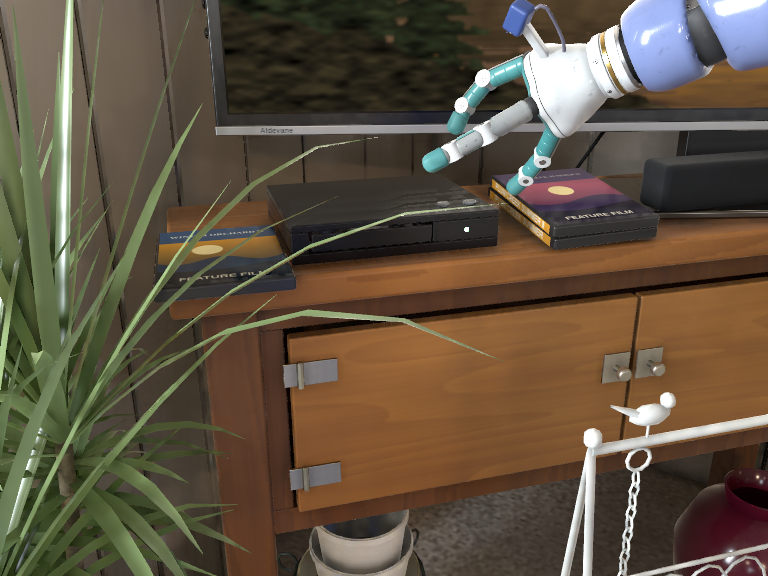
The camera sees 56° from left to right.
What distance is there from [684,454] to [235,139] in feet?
2.701

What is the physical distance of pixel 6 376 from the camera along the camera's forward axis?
66.1 centimetres

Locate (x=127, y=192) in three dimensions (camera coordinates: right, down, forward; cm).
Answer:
(-35.2, -13.1, 99.3)

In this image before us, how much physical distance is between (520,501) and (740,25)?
1209mm

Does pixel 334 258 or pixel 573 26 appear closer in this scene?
pixel 334 258

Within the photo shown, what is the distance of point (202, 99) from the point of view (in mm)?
1077

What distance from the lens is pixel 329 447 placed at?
0.838m

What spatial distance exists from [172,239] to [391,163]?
2.713 ft

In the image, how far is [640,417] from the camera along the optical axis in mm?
695

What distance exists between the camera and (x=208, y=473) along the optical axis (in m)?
1.248

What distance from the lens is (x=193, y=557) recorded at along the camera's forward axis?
1.256 metres

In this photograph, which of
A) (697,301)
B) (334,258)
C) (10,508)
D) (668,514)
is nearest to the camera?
(10,508)

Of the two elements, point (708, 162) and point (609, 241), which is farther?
point (708, 162)

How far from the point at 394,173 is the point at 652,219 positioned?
828mm

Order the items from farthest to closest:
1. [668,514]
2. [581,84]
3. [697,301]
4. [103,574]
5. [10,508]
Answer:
[668,514] > [103,574] > [697,301] > [581,84] > [10,508]

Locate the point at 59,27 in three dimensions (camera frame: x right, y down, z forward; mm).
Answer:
(-387, -311, 863)

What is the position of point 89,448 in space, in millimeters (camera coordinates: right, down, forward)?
(-289, 157, 710)

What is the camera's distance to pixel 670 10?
58.6cm

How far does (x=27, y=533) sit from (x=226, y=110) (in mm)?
544

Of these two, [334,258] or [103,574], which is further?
[103,574]

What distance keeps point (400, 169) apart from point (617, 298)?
2.704 ft

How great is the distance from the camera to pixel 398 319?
520mm

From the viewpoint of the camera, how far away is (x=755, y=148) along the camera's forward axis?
1007mm
